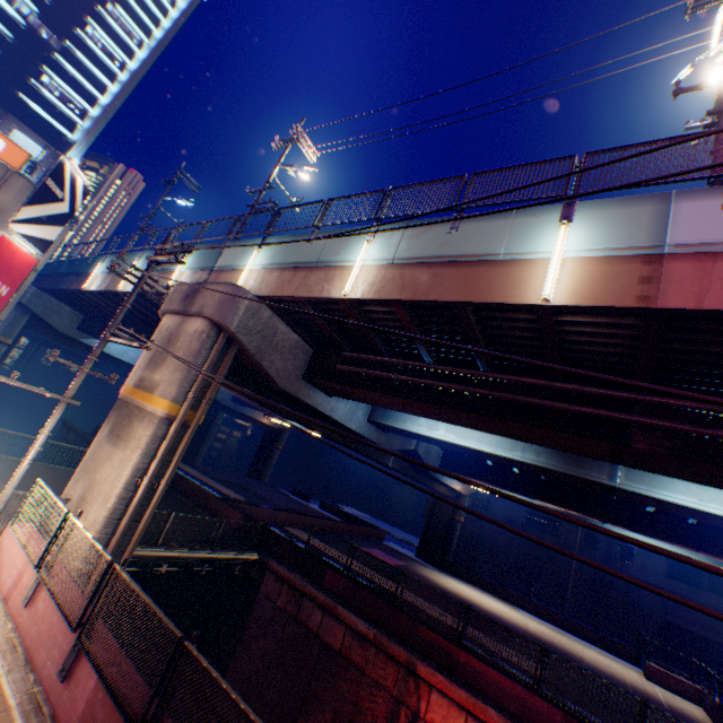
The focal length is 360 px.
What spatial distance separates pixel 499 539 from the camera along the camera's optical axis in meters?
41.2

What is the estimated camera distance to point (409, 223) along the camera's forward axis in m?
9.98

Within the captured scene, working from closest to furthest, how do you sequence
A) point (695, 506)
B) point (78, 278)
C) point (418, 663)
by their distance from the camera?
1. point (695, 506)
2. point (418, 663)
3. point (78, 278)

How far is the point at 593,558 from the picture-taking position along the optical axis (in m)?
37.8

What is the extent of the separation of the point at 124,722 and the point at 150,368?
9.26m

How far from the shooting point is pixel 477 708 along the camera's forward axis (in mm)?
11102

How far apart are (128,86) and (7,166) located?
3733 cm

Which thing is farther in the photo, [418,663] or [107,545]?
[418,663]

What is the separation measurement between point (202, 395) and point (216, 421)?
168ft

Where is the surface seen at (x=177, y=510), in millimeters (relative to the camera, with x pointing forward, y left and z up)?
(18922, 9609, -7776)

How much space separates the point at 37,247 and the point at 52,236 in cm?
97

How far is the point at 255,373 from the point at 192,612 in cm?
1352

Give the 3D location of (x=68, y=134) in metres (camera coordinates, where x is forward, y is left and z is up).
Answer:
(38.28, 31.04, 23.99)

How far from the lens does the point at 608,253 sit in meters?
6.86

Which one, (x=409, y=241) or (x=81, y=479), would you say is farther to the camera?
(x=81, y=479)

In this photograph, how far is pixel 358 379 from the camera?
509 inches

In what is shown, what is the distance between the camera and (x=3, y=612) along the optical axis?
738 centimetres

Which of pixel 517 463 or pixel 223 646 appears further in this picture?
pixel 223 646

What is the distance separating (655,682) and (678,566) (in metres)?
16.9

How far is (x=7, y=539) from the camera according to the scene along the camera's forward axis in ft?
29.0

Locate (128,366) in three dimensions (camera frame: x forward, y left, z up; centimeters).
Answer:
(3431, 2214, -48)

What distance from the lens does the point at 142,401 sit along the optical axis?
1137 cm

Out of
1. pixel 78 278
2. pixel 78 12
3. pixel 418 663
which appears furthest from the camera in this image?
pixel 78 12
